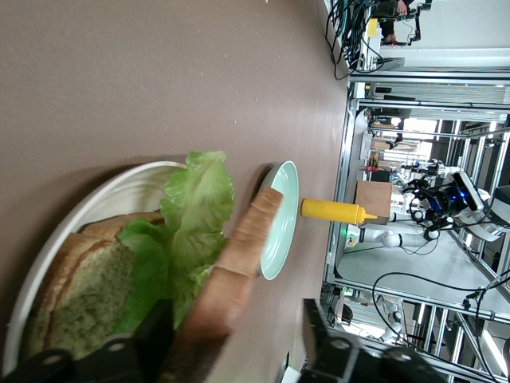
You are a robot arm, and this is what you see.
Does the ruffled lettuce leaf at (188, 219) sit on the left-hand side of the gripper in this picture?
yes
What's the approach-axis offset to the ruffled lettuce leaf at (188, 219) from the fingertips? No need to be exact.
That'd be 2 in.
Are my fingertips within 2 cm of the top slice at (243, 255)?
no
